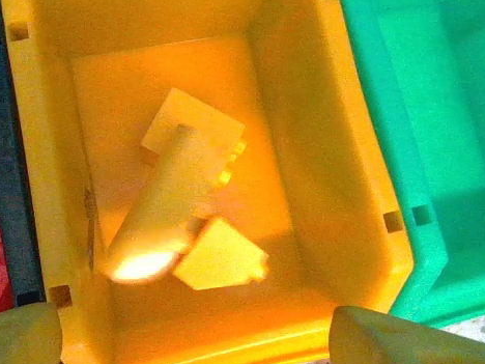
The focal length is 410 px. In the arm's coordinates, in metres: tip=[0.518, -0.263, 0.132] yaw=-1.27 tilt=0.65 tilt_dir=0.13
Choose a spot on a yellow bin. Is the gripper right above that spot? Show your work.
Yellow bin: pixel (35, 148)
Going straight down, the gripper lands at: (165, 284)
Error right in the image ≈ -0.048 m
Error up in the image ≈ 0.049 m
Image right, in the arm's axes = (cos(yaw), sin(yaw)) = (cos(-1.27), sin(-1.27)) = (0.296, -0.955)
Image up, in the arm's axes = (-sin(yaw), cos(yaw)) = (0.955, 0.296)
Move = error right × image right + error up × image up = -0.048 × (0.296, -0.955) + 0.049 × (0.955, 0.296) = (0.033, 0.060) m
Target = tip + move = (0.518, -0.263) + (0.033, 0.060) = (0.551, -0.203) m
Distance to move = √(0.033² + 0.060²) = 0.068 m
Lined up (within 0.02 m)? 0.068 ≥ 0.02, so no
